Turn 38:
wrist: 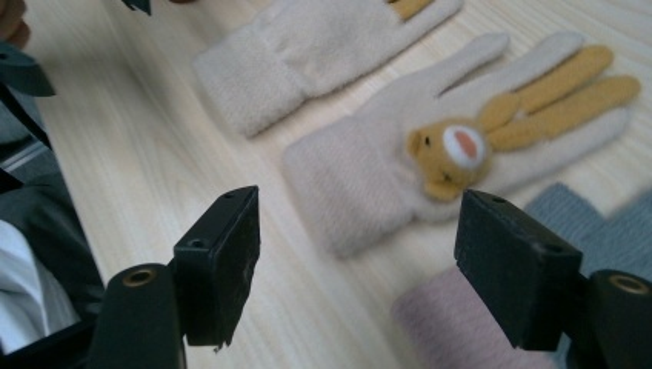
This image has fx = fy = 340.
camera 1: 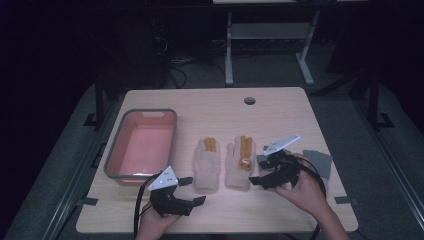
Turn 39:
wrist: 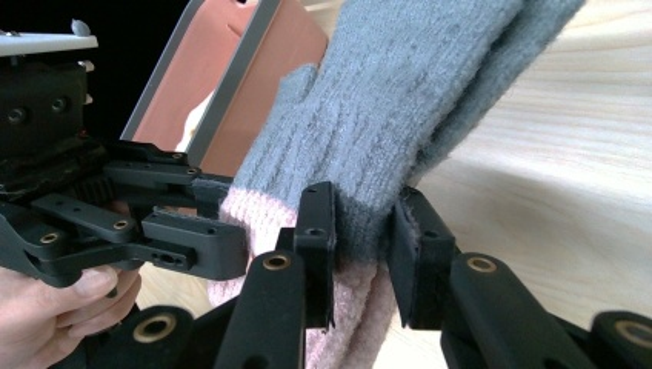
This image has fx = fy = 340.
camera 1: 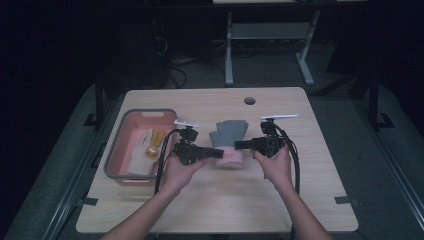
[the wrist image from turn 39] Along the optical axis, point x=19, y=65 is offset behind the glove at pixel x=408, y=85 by 51mm.
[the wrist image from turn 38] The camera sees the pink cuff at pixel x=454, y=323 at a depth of 147mm.
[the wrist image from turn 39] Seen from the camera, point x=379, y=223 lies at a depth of 93mm.
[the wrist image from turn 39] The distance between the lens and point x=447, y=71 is 88mm.
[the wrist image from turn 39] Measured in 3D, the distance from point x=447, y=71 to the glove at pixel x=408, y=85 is 11mm.
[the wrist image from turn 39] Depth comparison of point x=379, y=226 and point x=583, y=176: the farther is point x=583, y=176.
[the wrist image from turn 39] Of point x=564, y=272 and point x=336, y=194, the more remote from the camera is point x=564, y=272.
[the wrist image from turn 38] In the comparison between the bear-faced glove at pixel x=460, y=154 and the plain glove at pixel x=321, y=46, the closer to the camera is the bear-faced glove.
